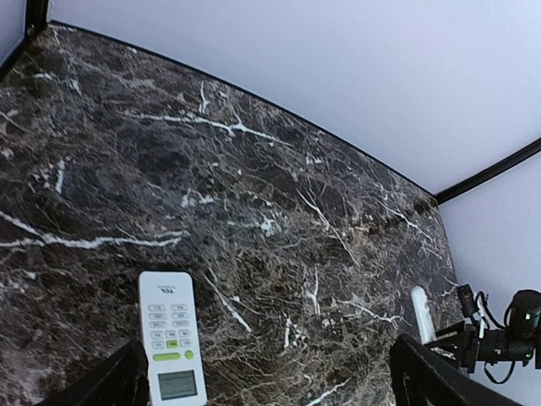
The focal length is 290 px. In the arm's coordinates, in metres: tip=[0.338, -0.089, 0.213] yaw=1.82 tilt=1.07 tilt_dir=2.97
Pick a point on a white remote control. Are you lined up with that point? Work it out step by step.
White remote control: at (166, 292)
Going straight down, the gripper lands at: (141, 348)
Error right in the image ≈ 0.016 m
Error up in the image ≈ 0.057 m
Image right, in the arm's axes = (cos(yaw), sin(yaw)) = (cos(1.82), sin(1.82)) = (-0.247, 0.969)
Image up, in the arm's axes = (-sin(yaw), cos(yaw)) = (-0.969, -0.247)
Move = error right · image right + error up · image up = 0.016 · (-0.247, 0.969) + 0.057 · (-0.969, -0.247) = (-0.059, 0.001) m
Target = tip + move = (0.338, -0.089) + (-0.059, 0.001) = (0.279, -0.088) m
Length of the move = √((-0.059)² + 0.001²) = 0.059 m
Lined up (within 0.02 m)? 0.059 ≥ 0.02, so no
